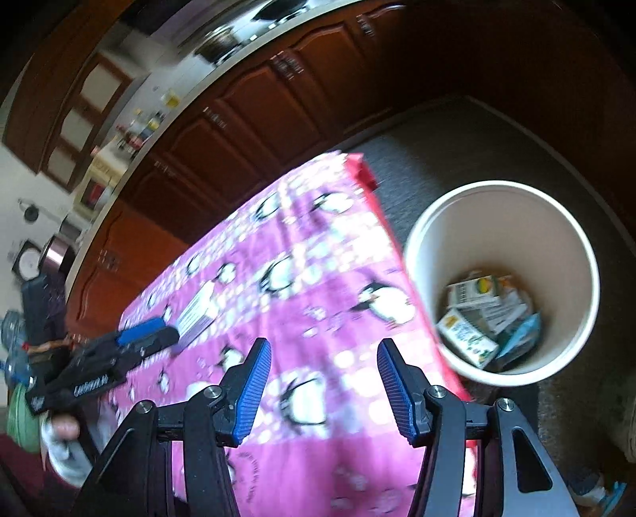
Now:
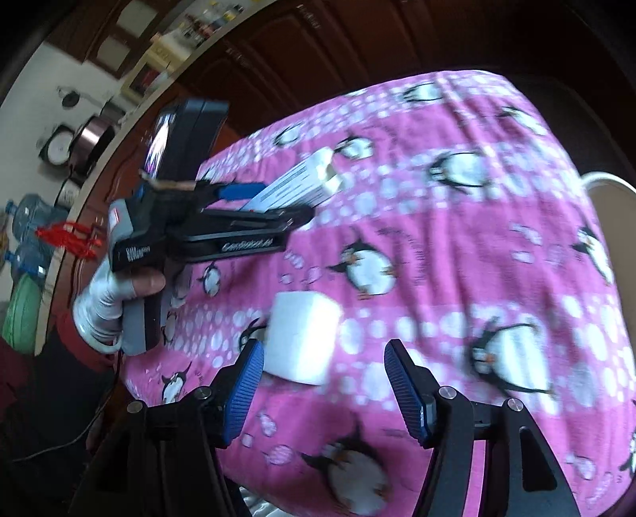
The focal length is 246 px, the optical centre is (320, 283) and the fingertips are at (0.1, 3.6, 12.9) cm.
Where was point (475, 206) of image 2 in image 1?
[283, 304]
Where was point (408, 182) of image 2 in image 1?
[250, 296]
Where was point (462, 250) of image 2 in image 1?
[276, 339]
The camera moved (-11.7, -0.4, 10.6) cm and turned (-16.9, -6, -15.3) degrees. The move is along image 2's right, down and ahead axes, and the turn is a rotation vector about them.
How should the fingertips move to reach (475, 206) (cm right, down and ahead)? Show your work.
Same point in image 1: (283, 304)
Lens distortion: too large to triangulate
Depth: about 14.4 cm
Right of the camera: about 11.1 cm
Down from the camera: about -5.4 cm
Offset = (right, down, depth) - fingertips = (11.1, -5.4, 14.4) - (0.1, 3.6, 12.9) = (11.0, -9.0, 1.5) cm
Between the fingers? no
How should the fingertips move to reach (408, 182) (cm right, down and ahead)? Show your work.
Same point in image 1: (250, 296)
Lens distortion: too large to triangulate
Depth: about 18.1 cm
Right of the camera: about 7.3 cm
Down from the camera: about -8.3 cm
Offset = (right, down, depth) - fingertips = (7.3, -8.3, 18.1) - (0.1, 3.6, 12.9) = (7.2, -11.9, 5.2) cm
Between the fingers? no
